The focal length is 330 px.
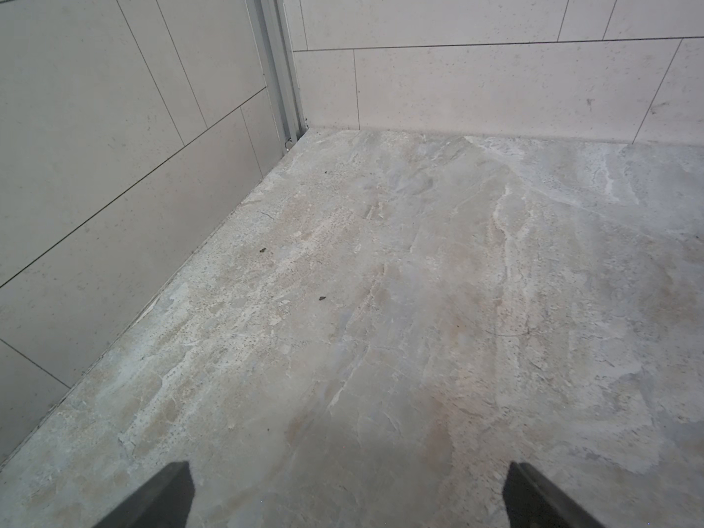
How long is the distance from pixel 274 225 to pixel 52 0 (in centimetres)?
19.4

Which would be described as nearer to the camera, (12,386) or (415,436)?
(415,436)

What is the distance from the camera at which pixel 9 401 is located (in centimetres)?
22.5

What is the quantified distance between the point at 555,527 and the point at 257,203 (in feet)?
1.032

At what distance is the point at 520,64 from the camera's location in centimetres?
36.1

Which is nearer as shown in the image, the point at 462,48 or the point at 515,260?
the point at 515,260

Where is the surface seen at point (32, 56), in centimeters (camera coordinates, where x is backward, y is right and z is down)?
(-21.8, -20.3, -12.3)

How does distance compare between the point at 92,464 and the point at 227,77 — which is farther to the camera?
the point at 227,77

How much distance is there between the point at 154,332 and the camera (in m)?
0.232

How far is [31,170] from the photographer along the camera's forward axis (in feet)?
0.738

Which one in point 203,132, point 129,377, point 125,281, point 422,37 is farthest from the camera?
point 422,37

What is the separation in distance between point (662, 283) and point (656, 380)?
0.073m

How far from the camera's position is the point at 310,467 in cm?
16.0

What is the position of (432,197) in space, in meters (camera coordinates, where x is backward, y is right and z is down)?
(-0.306, 0.072, -0.054)

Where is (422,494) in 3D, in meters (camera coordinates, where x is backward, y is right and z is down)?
(-0.146, 0.033, 0.100)

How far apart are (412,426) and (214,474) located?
0.343 ft

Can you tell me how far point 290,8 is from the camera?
0.399m

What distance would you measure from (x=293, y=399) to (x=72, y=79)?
258 millimetres

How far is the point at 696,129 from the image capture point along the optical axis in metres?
0.339

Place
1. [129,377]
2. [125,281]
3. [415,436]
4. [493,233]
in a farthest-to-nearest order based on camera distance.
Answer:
1. [125,281]
2. [493,233]
3. [129,377]
4. [415,436]

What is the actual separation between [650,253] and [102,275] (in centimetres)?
41.8

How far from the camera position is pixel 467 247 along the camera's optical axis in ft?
0.839

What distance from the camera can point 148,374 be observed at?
0.208 m
